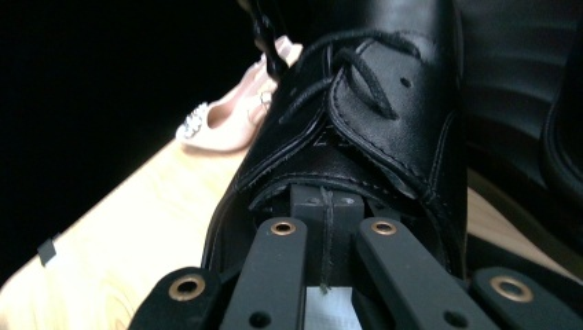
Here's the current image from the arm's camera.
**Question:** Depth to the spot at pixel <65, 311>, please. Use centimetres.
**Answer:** 33.5 centimetres

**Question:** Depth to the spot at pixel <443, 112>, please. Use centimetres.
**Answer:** 10.9 centimetres

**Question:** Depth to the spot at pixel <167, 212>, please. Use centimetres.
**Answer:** 38.5 centimetres

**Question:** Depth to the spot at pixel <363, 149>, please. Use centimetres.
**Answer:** 8.9 centimetres

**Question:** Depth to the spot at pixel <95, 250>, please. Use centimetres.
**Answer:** 38.5 centimetres

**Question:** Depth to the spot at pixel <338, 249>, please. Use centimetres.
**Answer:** 8.5 centimetres

